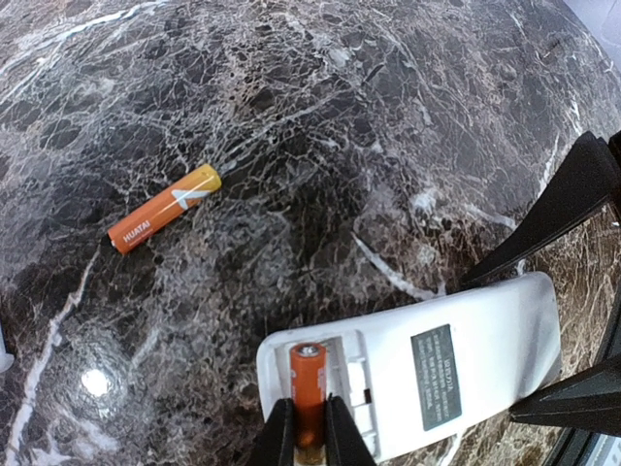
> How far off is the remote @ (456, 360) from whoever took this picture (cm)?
about 10.7 centimeters
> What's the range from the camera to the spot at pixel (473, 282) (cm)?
about 12.6 centimeters
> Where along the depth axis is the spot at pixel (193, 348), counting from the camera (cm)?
about 10.6 centimeters
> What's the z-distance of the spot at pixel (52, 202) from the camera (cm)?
about 10.3 centimeters
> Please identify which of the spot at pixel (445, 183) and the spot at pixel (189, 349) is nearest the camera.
the spot at pixel (189, 349)
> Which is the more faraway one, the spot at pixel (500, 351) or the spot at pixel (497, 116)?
the spot at pixel (497, 116)
